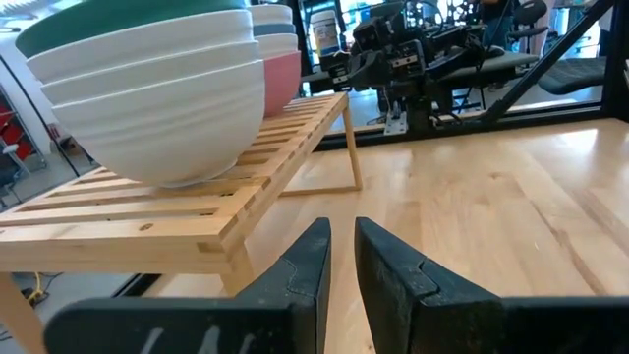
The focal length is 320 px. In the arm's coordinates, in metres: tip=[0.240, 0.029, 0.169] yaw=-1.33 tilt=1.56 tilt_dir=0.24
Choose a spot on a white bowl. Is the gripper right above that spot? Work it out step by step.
White bowl: at (167, 132)
Going straight down, the gripper lands: below the image
Error right in the image ≈ -0.093 m
Error up in the image ≈ 0.089 m
Image right, in the arm's axes = (cos(yaw), sin(yaw)) = (cos(-1.33), sin(-1.33)) = (0.238, -0.971)
Image up, in the arm's axes = (-sin(yaw), cos(yaw)) = (0.971, 0.238)
Move = error right * image right + error up * image up = -0.093 * (0.238, -0.971) + 0.089 * (0.971, 0.238) = (0.064, 0.111) m
Goal = tip + move = (0.240, 0.029) + (0.064, 0.111) = (0.304, 0.140) m
Distance to move = sqrt(0.064^2 + 0.111^2) = 0.128 m
Lined up (within 0.02 m)? 0.128 >= 0.02, so no
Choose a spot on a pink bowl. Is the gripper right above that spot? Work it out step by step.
Pink bowl: at (282, 67)
Going straight down, the gripper lands: below the image
Error right in the image ≈ -0.043 m
Error up in the image ≈ 0.331 m
Image right, in the arm's axes = (cos(yaw), sin(yaw)) = (cos(-1.33), sin(-1.33)) = (0.238, -0.971)
Image up, in the arm's axes = (-sin(yaw), cos(yaw)) = (0.971, 0.238)
Move = error right * image right + error up * image up = -0.043 * (0.238, -0.971) + 0.331 * (0.971, 0.238) = (0.311, 0.121) m
Goal = tip + move = (0.240, 0.029) + (0.311, 0.121) = (0.551, 0.150) m
Distance to move = sqrt(0.311^2 + 0.121^2) = 0.334 m
Lined up (within 0.02 m)? 0.334 >= 0.02, so no
